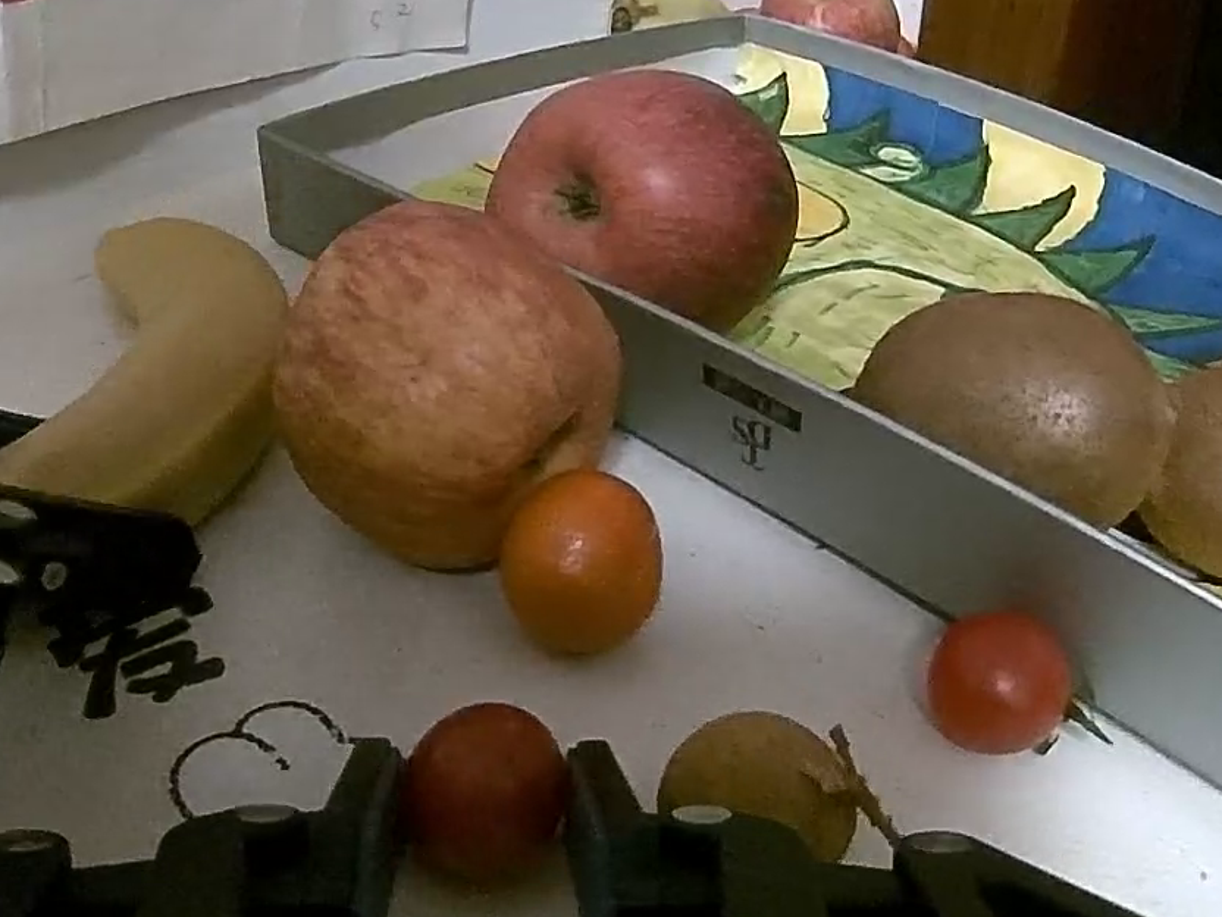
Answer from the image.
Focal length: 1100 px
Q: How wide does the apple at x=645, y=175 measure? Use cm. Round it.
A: 7 centimeters
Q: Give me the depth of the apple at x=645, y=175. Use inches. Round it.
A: 9 inches
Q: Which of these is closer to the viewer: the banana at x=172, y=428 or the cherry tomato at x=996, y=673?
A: the cherry tomato
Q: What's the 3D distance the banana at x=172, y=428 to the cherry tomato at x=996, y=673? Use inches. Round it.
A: 6 inches
